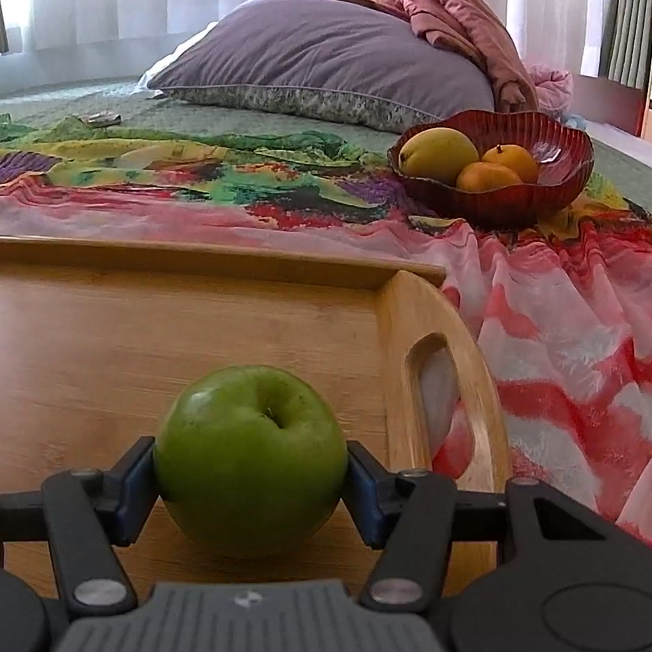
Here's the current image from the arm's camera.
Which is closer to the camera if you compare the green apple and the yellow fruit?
the green apple
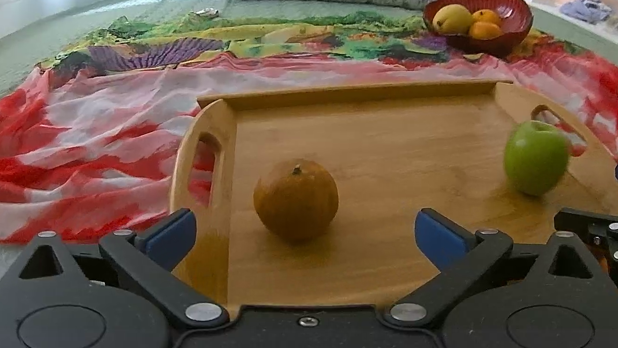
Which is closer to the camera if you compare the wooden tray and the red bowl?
the wooden tray
